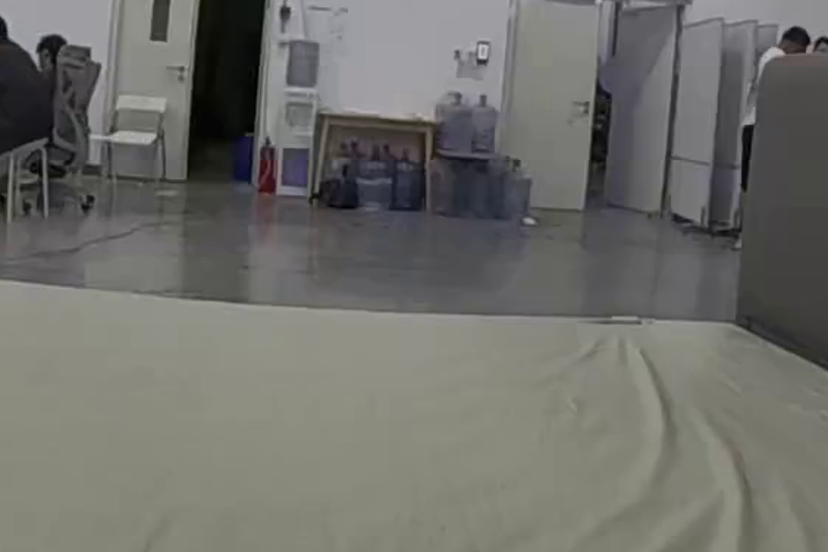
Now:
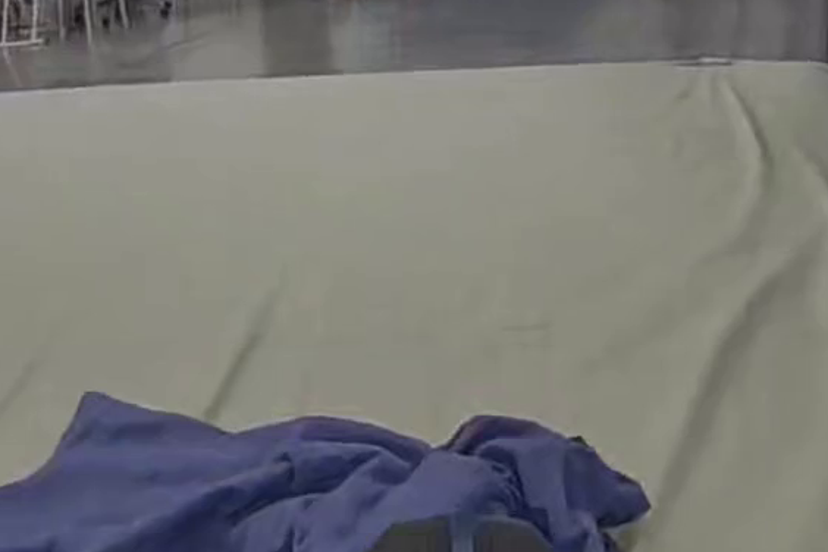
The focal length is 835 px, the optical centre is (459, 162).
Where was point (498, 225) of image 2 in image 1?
[391, 478]
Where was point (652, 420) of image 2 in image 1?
out of view
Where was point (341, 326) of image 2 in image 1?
out of view
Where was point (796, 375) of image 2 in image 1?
out of view
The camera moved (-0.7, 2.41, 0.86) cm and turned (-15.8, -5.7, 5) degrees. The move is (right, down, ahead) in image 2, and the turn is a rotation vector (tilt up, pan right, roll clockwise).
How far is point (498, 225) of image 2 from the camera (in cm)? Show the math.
Same point in image 1: (391, 478)
Lens distortion: too large to triangulate
Depth ≈ 83.4 cm
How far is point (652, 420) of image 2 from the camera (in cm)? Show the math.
Same point in image 1: out of view, so can't triangulate
Depth ≈ 52.9 cm
